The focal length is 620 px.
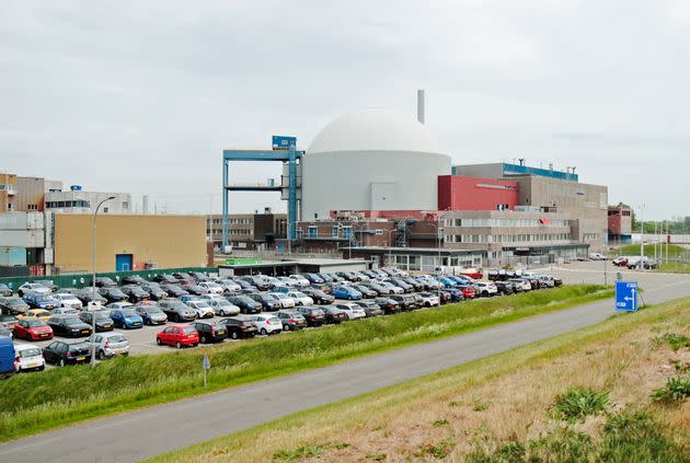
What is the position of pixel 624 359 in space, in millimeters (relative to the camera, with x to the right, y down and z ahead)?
(8539, 3910, 18922)

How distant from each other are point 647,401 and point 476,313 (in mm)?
32446

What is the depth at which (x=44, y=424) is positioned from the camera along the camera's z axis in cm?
2019

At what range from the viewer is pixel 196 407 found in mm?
21703

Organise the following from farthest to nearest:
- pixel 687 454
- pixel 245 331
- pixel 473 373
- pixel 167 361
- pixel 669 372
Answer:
pixel 245 331 → pixel 167 361 → pixel 473 373 → pixel 669 372 → pixel 687 454

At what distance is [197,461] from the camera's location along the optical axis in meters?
14.7

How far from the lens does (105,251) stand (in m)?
66.4

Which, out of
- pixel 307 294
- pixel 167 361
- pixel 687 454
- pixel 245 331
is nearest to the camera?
pixel 687 454

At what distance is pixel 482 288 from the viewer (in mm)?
55719

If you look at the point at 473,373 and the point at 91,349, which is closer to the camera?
the point at 473,373

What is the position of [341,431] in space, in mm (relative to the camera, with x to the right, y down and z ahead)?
(-95, 4942, 15289)

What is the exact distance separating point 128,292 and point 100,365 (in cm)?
2700

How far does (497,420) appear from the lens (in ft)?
45.6

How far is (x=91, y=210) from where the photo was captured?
7731cm

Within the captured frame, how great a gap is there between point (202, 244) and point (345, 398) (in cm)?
5588

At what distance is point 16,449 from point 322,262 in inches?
2206

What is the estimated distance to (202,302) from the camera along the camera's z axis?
4369cm

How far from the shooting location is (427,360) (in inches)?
1150

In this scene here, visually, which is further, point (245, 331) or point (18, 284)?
point (18, 284)

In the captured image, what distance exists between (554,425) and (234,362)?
18.1 metres

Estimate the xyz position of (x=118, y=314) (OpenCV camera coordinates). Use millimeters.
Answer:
(-14224, 5235, 39000)

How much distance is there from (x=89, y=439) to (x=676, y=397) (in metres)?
15.8

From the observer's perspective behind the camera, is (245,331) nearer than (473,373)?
No
